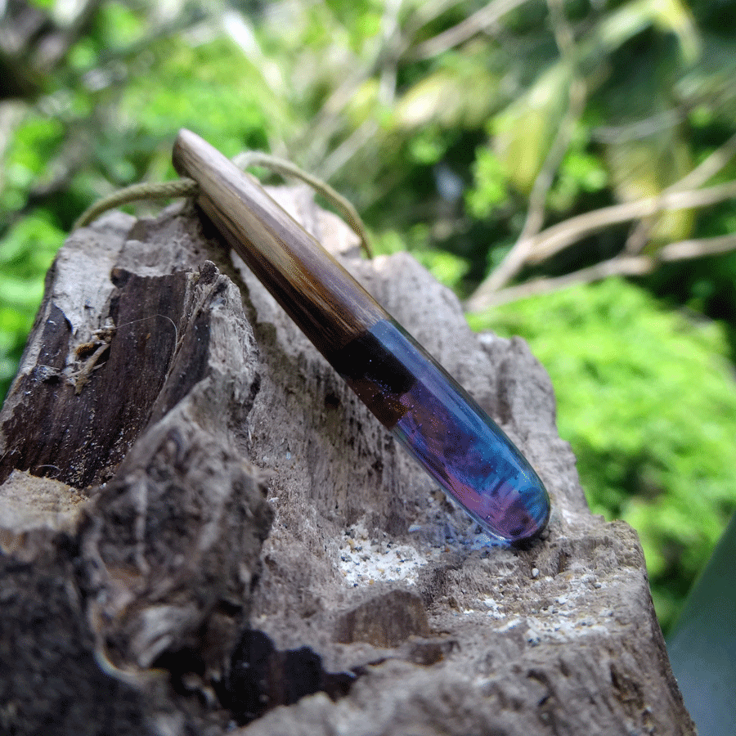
* **the resin pendant size along longest axis:** 5 cm
* **lens-to-resin pendant distance:** 7 cm
